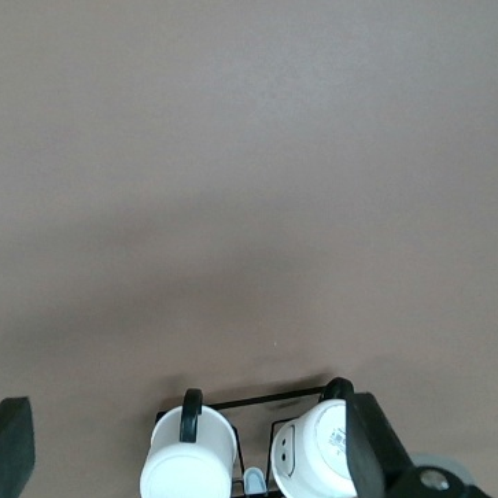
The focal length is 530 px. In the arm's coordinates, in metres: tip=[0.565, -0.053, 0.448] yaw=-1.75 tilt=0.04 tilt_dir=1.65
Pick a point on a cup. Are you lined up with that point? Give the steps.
Cup: pixel (192, 449)
Where the gripper would land: (226, 213)
Error right in the image ≈ -0.033 m
Error up in the image ≈ -0.211 m
Image right, in the arm's axes = (cos(yaw), sin(yaw)) = (cos(-1.75), sin(-1.75)) = (-0.178, -0.984)
Image up, in the arm's axes = (-sin(yaw), cos(yaw)) = (0.984, -0.178)
Move = error right · image right + error up · image up = -0.033 · (-0.178, -0.984) + (-0.211) · (0.984, -0.178) = (-0.202, 0.070) m
Goal = tip + move = (0.565, -0.053) + (-0.202, 0.070) = (0.363, 0.017) m
Distance to move = √((-0.202)² + 0.070²) = 0.214 m
Lined up (within 0.02 m)? 0.214 ≥ 0.02, so no
